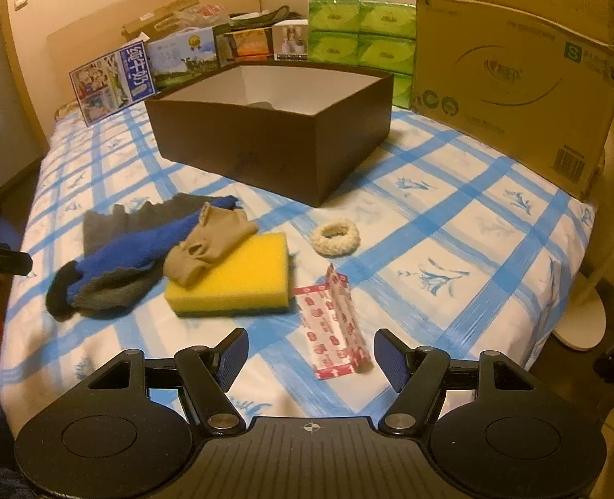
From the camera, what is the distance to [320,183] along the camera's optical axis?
336mm

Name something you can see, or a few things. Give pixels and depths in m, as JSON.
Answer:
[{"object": "beige stocking", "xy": [207, 241], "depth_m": 0.262}, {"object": "red-patterned packet", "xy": [332, 326], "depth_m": 0.247}, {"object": "large cardboard box", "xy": [513, 76], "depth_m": 0.346}, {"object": "yellow sponge", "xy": [240, 281], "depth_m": 0.247}, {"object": "cream scrunchie", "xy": [335, 237], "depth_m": 0.319}, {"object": "brown open box", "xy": [271, 144], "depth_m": 0.327}]

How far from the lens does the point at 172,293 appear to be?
0.243 meters

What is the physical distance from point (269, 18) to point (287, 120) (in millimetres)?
1488

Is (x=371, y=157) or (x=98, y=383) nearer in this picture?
(x=98, y=383)

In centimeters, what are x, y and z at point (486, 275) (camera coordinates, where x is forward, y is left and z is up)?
(26.9, -18.4, -2.5)

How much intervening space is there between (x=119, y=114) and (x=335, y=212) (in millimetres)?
874

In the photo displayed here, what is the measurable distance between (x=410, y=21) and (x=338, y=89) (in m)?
0.237

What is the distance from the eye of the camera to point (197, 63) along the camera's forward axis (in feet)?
2.658

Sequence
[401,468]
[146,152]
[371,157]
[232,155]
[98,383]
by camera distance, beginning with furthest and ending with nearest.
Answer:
[146,152], [371,157], [232,155], [98,383], [401,468]

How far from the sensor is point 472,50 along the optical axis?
381 millimetres

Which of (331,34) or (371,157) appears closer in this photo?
(371,157)

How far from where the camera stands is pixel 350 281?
0.918 feet

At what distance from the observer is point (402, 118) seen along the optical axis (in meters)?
0.529

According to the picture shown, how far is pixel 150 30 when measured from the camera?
3.431 feet

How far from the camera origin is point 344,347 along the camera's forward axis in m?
0.233

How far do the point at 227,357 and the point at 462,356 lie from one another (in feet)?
0.654

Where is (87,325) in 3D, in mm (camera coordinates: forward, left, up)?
(255, 238, -79)
